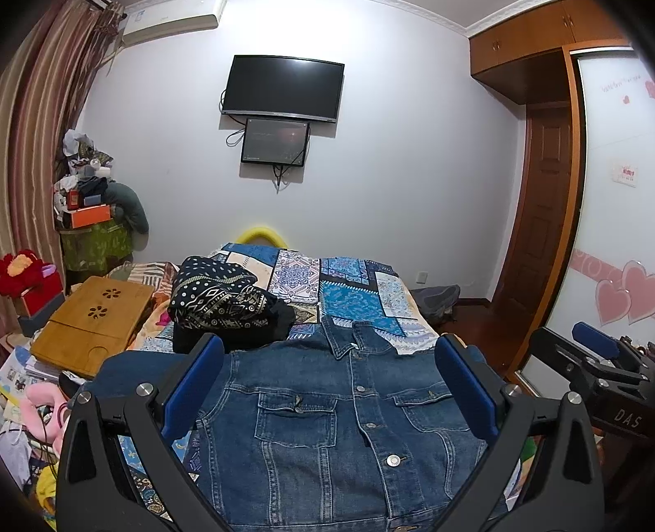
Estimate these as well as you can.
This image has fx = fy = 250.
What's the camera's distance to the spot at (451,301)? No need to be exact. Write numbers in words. Five feet
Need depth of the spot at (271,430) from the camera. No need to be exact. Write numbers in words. One foot
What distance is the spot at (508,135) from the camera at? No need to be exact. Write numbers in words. Five feet
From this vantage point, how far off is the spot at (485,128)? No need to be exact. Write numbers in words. Five feet
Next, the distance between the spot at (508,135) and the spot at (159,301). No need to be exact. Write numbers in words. Nine feet
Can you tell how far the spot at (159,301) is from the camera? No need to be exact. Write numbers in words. Three feet
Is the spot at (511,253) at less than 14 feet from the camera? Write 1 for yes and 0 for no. 1
